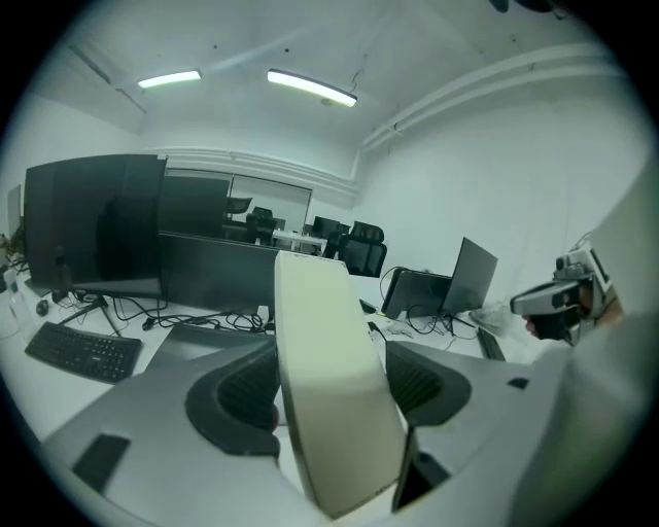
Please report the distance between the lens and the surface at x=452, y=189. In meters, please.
roughly 1.37 meters
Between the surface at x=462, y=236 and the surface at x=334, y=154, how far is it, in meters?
roughly 2.85 meters
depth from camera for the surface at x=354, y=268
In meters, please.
roughly 1.49 meters
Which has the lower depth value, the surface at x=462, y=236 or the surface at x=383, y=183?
the surface at x=462, y=236
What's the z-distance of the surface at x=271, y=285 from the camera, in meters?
roughly 0.49 meters
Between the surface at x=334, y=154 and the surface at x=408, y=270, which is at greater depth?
the surface at x=334, y=154
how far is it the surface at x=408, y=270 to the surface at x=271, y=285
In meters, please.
roughly 0.56 meters
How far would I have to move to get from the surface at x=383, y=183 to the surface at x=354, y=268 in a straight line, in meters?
roughly 2.00 meters
